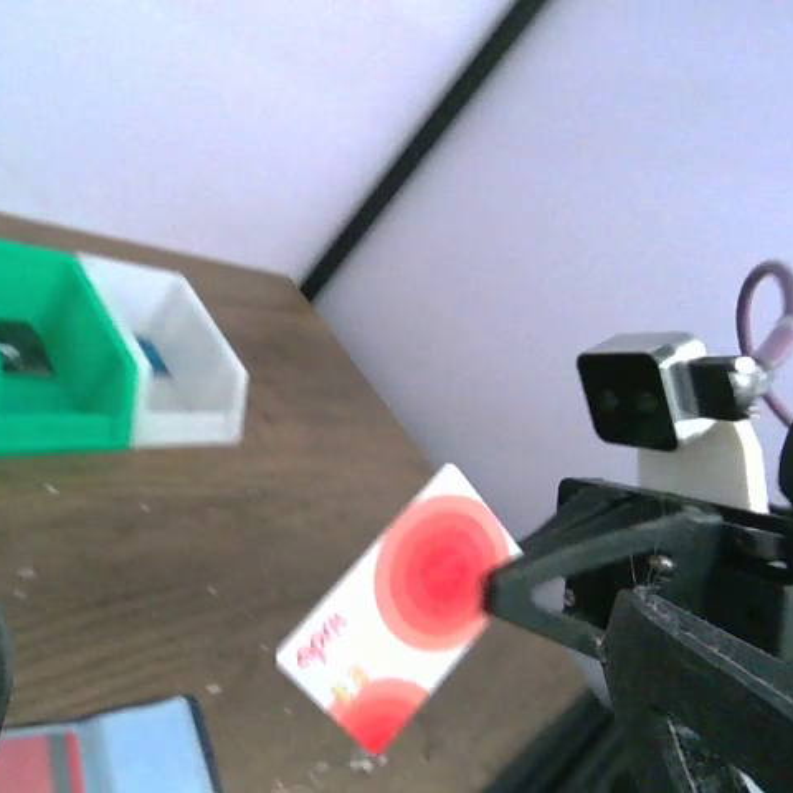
How far from the tips of my gripper is the card @ (402,618), in centimetres? Number only.

12.4

